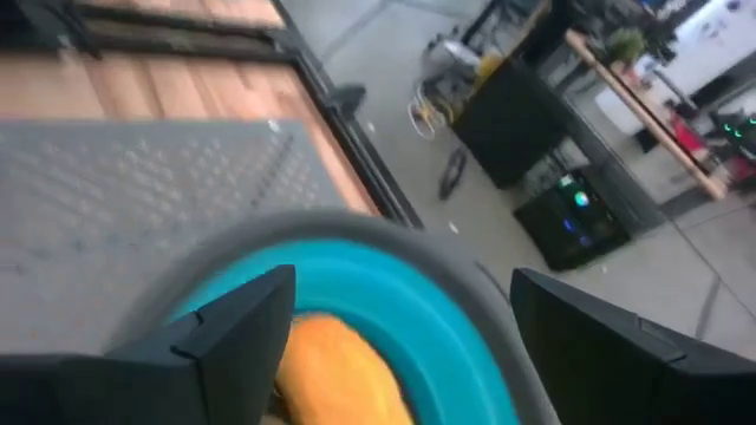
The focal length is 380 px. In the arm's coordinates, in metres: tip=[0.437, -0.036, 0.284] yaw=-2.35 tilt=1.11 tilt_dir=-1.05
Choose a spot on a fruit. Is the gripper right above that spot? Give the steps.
Fruit: pixel (337, 368)
Spot straight below the gripper: (298, 371)
Gap right in the image ≈ 0.018 m
Gap up in the image ≈ 0.003 m
Image right, in the arm's axes = (cos(yaw), sin(yaw)) = (cos(-2.35), sin(-2.35)) = (-0.703, -0.711)
Image up, in the arm's axes = (-sin(yaw), cos(yaw)) = (0.711, -0.703)
Move = gap right * image right + gap up * image up = 0.018 * (-0.703, -0.711) + 0.003 * (0.711, -0.703) = (-0.011, -0.015) m
Goal = tip + move = (0.437, -0.036) + (-0.011, -0.015) = (0.426, -0.051) m
Distance to move = sqrt((-0.011)^2 + (-0.015)^2) = 0.019 m
Lined up (within 0.02 m)? 0.019 < 0.02, so yes
